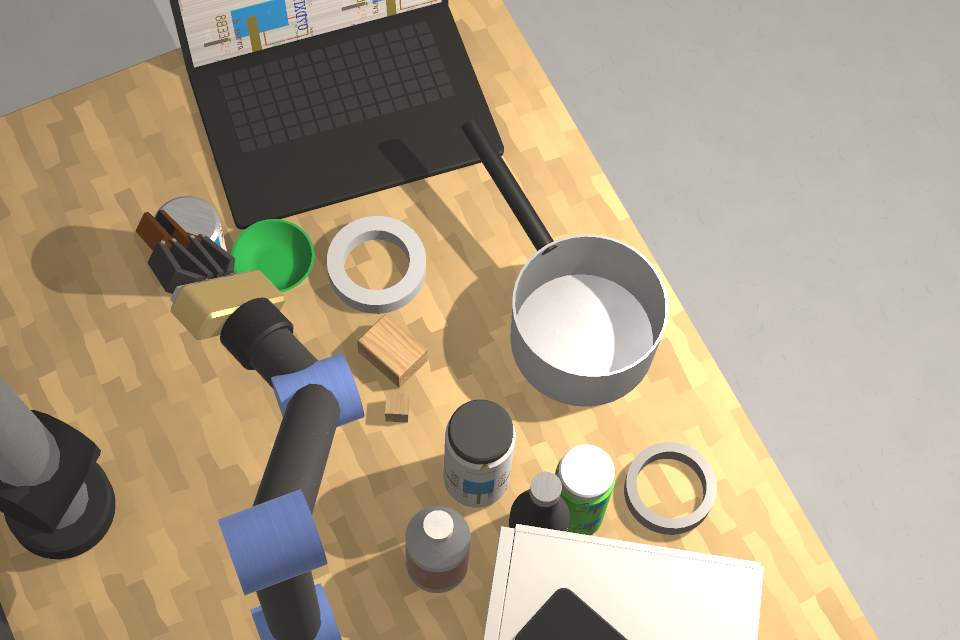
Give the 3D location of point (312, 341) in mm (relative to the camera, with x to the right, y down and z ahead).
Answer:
(-189, 24, 1923)

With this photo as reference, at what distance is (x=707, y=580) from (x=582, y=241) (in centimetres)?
44.9

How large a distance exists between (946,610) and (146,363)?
4.699 ft

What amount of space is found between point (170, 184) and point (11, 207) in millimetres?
184

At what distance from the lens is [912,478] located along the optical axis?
110.00 inches

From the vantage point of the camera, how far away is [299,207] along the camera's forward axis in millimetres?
1978

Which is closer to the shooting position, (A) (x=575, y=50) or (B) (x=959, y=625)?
(B) (x=959, y=625)

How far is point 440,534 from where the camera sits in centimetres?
169.3

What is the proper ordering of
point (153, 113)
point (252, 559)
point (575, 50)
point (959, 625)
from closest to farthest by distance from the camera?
point (252, 559), point (153, 113), point (959, 625), point (575, 50)

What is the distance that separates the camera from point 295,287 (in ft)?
6.395

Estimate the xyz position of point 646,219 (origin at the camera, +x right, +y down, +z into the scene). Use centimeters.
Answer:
(29.1, -17.5, 297.3)

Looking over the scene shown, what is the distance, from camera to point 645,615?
159.1 centimetres

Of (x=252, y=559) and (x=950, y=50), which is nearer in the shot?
(x=252, y=559)

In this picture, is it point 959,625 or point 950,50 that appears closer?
point 959,625

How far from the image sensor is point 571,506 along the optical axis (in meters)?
1.737

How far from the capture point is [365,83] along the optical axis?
6.719 ft

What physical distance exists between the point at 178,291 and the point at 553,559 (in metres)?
0.434

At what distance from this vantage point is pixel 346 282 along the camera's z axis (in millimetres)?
1927

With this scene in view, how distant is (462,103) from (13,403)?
0.702m

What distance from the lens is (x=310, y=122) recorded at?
2.023 metres

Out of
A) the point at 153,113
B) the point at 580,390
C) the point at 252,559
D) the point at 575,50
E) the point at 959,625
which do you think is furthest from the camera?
the point at 575,50

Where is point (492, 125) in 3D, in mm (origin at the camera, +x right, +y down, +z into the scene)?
(15, -232, 2031)

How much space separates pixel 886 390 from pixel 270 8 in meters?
1.352
